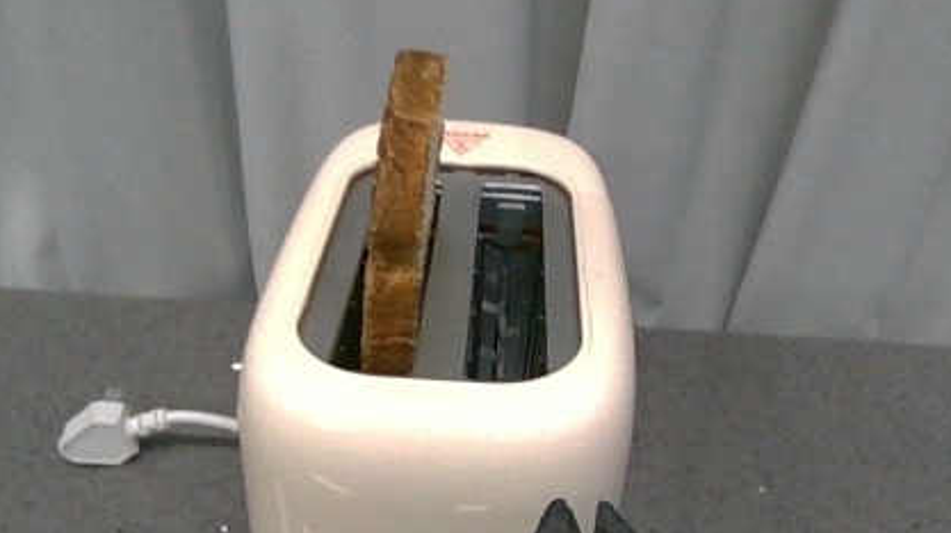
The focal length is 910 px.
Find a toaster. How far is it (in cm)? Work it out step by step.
Location: (402, 490)
Edges: (240, 429), (630, 429)
Apparent span = 630 - 240 = 390 px
Real span ≈ 12.0 cm
Distance from the camera = focal length × real span / apparent span = 910 × 12.0 / 390 = 28.0 cm
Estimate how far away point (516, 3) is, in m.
0.480
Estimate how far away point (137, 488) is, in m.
0.456
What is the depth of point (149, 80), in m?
0.518
